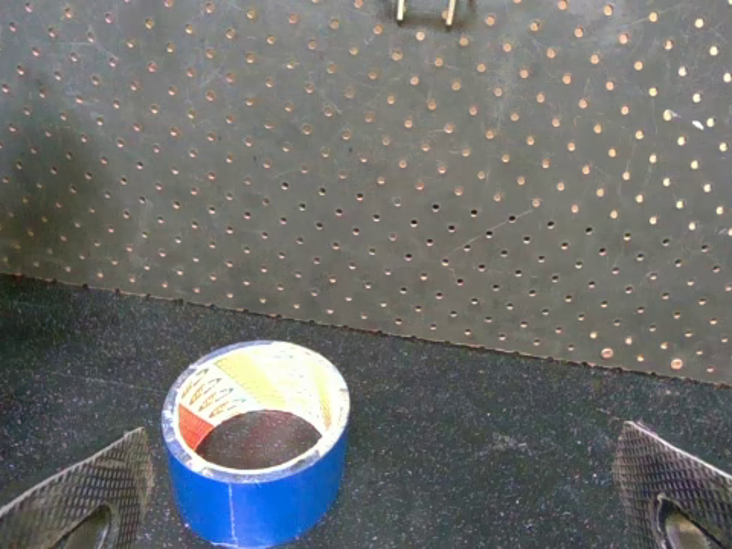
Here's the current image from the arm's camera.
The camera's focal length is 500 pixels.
The distance from the camera to pixel column 8, row 270 is 402mm.
In this image, pixel column 173, row 380 is behind pixel column 134, row 476 by roughly 228mm.
In this image, the depth of pixel column 278, row 446 is roughly 281mm.
From the viewpoint of this photo, pixel column 464, row 163 is 319mm away.
Measured from the camera, pixel column 77, row 260 is 389mm away.
The estimated distance from pixel column 77, row 260 to pixel column 278, row 446 is 230mm.
The estimated distance from pixel column 173, row 380 to pixel column 8, row 270 is 193mm.
Pixel column 378, row 131 lies at roughly 319mm from the camera.
